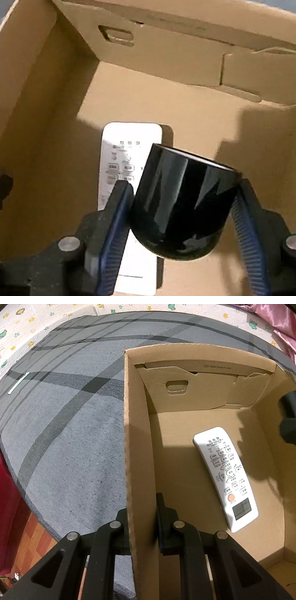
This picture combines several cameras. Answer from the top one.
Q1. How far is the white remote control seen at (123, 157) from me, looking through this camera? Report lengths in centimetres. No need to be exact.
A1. It's roughly 22 centimetres from the lens.

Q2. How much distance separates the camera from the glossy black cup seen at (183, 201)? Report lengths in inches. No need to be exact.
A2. 4 inches.

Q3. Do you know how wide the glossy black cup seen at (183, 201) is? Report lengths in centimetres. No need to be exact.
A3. I'd put it at 4 centimetres.

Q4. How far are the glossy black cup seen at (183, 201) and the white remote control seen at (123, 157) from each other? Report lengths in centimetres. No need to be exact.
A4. 12 centimetres

